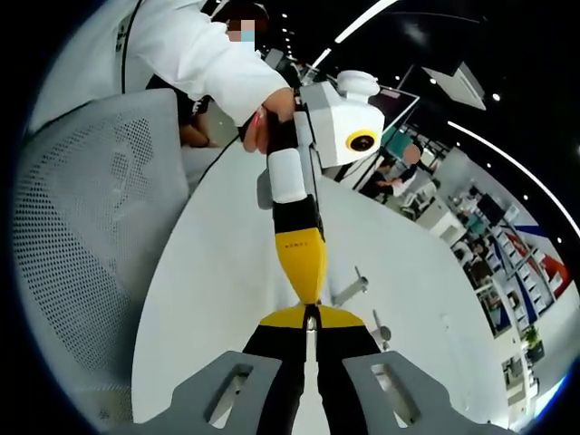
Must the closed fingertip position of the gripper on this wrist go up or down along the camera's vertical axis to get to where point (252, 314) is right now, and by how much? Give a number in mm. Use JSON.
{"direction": "down", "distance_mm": 39}

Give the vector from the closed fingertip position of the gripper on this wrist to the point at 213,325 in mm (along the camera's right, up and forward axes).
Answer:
(-93, -42, 31)

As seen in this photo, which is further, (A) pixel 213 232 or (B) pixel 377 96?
(B) pixel 377 96

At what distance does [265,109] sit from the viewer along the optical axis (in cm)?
15.0

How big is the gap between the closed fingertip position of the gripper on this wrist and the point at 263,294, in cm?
10.4

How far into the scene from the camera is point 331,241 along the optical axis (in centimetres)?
35.4

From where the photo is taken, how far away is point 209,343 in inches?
5.52

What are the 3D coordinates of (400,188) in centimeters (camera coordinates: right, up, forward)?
(124.6, 42.0, 222.7)

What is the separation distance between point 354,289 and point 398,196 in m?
2.41

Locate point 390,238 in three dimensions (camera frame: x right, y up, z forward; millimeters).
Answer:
(243, -48, 498)

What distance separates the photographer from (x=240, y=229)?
268mm

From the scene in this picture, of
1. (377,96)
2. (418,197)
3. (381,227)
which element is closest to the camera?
(381,227)

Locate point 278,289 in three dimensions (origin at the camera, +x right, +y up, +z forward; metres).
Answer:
(-0.030, -0.084, 0.228)

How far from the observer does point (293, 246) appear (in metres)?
0.11

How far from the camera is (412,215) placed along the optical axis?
3227mm

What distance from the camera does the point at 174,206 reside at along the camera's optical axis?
23.1 centimetres

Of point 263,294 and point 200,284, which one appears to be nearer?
point 200,284

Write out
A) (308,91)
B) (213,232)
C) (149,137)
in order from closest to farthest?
(308,91) < (149,137) < (213,232)

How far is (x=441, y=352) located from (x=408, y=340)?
0.444ft

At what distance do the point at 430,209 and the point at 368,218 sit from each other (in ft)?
10.66

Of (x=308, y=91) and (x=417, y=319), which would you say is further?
(x=417, y=319)

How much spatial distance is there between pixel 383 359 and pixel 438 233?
148.57 inches

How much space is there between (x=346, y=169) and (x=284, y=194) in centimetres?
86.0

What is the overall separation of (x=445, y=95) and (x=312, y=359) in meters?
4.39

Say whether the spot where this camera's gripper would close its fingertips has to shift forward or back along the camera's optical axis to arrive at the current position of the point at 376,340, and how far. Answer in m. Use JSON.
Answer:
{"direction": "forward", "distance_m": 0.043}

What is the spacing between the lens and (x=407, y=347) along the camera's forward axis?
0.785 feet

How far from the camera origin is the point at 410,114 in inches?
56.50
